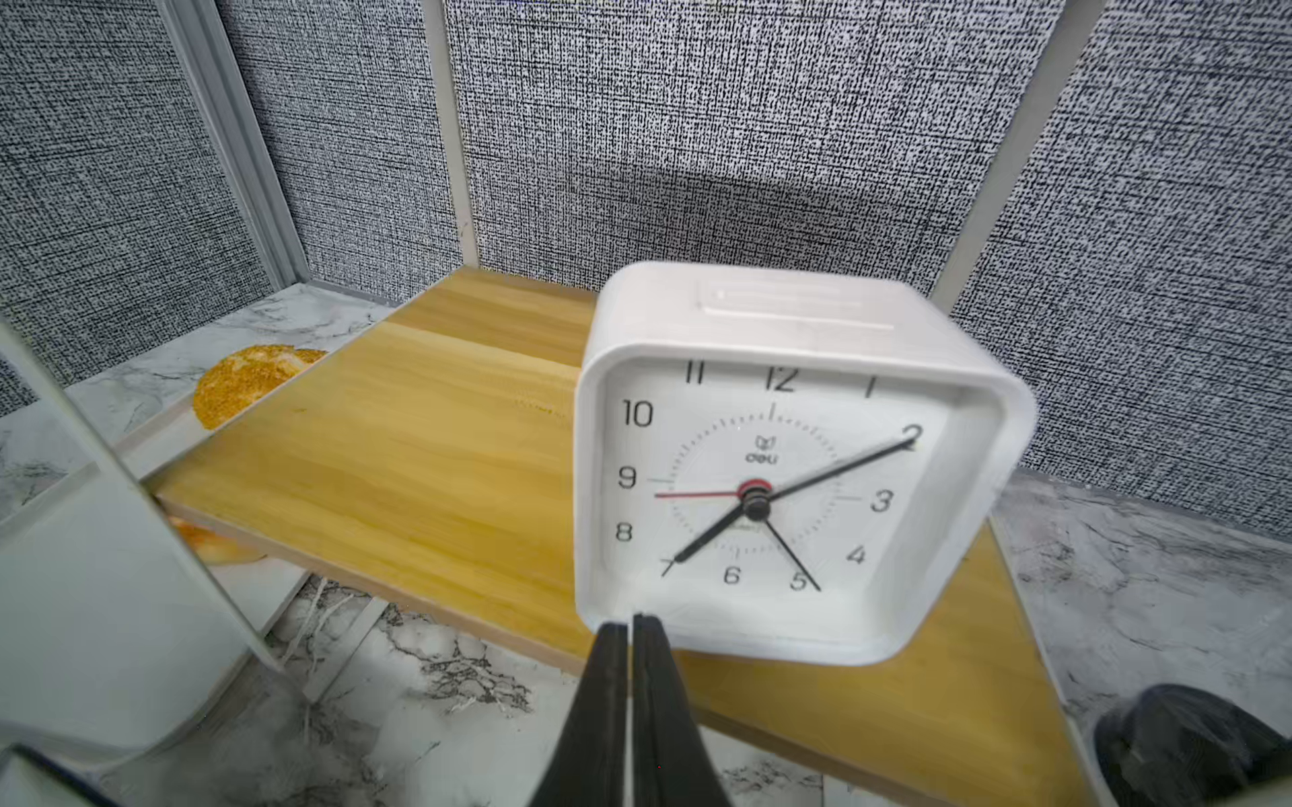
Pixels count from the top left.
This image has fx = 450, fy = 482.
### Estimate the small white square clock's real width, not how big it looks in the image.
~8.2 cm

